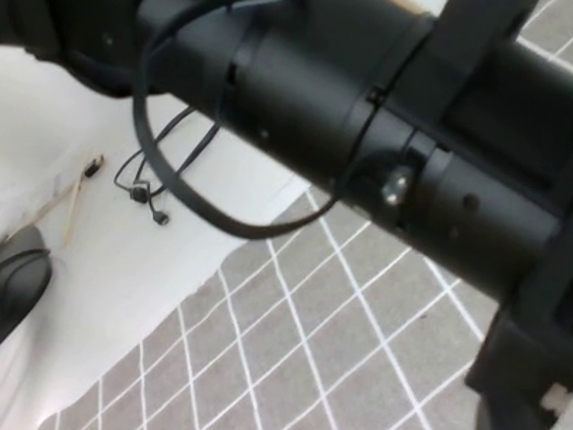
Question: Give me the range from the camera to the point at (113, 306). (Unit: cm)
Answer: 68.0 centimetres, roughly.

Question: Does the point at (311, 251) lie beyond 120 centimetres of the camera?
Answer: no

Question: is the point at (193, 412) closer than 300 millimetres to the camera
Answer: no

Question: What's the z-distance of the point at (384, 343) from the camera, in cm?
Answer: I'd estimate 40.1 centimetres.

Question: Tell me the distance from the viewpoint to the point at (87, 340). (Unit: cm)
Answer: It's roughly 67.2 centimetres from the lens.

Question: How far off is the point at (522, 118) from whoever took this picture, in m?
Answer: That's 0.196 metres.

